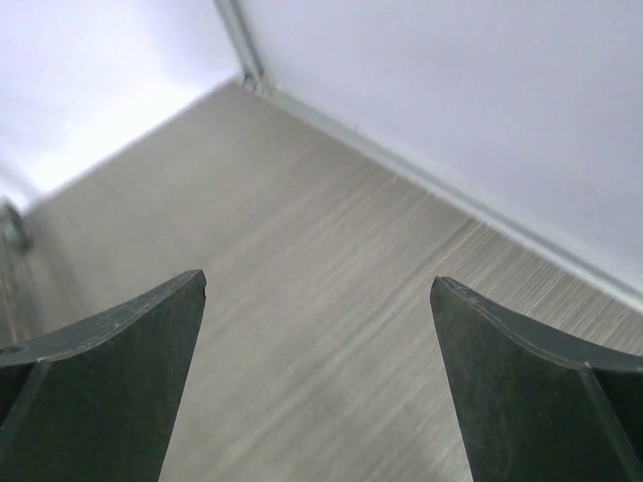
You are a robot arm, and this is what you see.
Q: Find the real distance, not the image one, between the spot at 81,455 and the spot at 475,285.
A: About 24.9 centimeters apart.
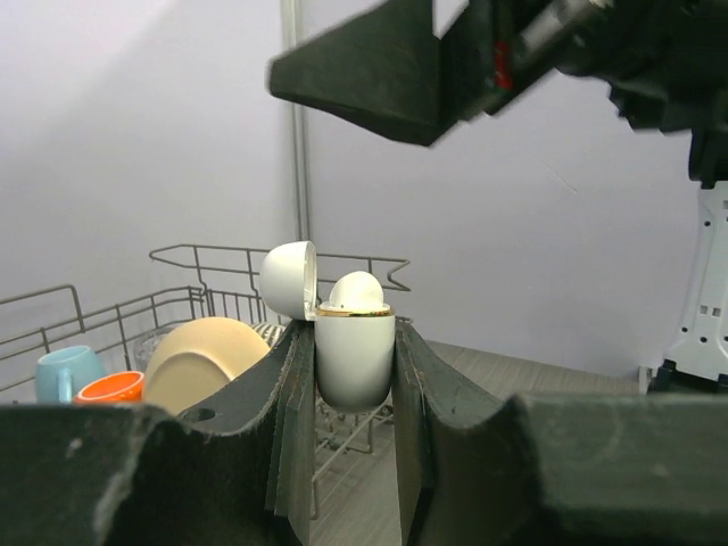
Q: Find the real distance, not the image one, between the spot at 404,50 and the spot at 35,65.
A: About 61.9 centimeters apart.
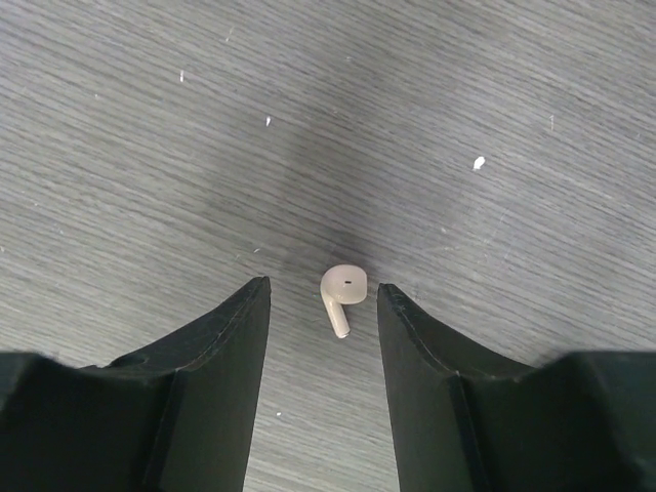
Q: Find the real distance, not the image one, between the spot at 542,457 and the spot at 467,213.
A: About 12.2 centimeters apart.
